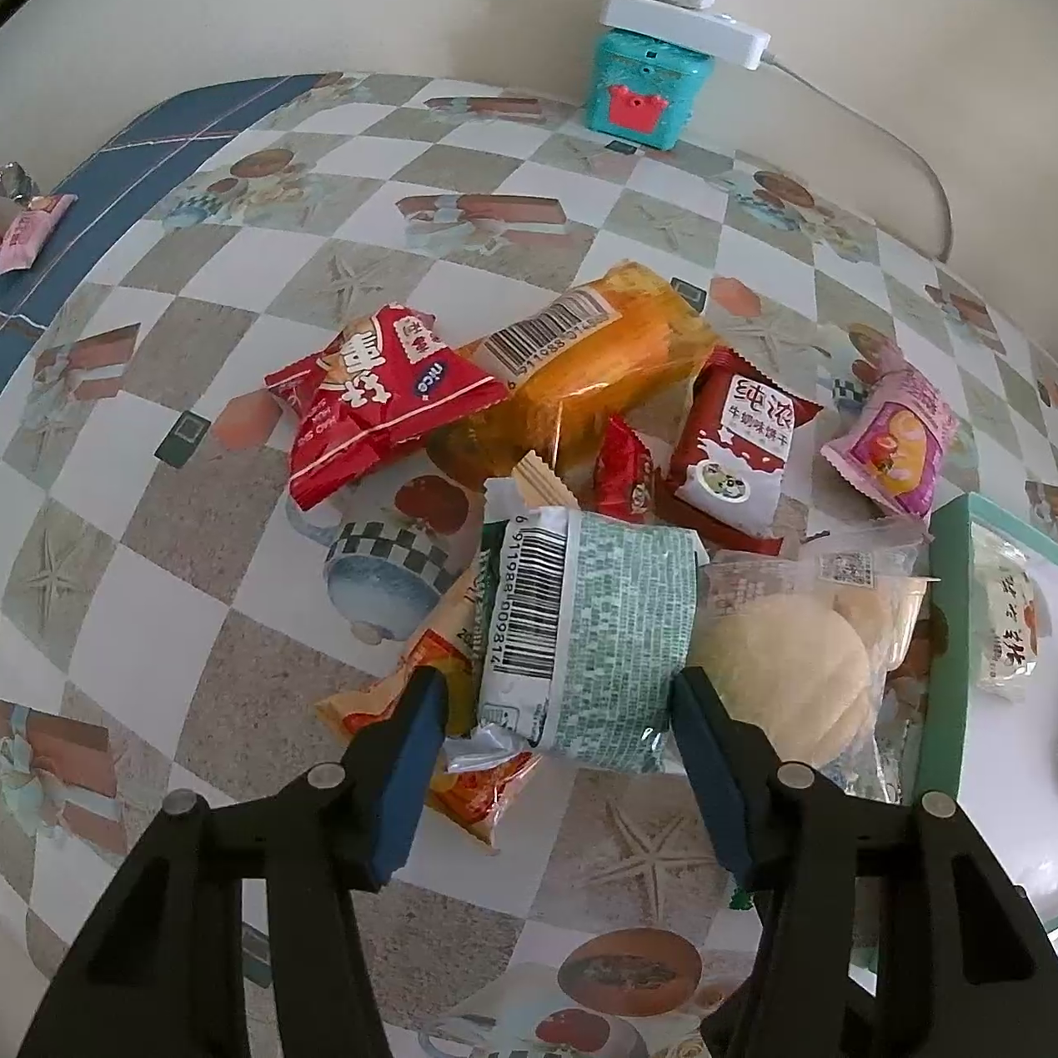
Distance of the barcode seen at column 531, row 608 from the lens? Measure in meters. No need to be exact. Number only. 0.11
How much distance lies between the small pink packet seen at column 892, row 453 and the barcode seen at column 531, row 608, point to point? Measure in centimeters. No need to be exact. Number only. 18
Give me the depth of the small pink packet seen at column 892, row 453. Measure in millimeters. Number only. 184
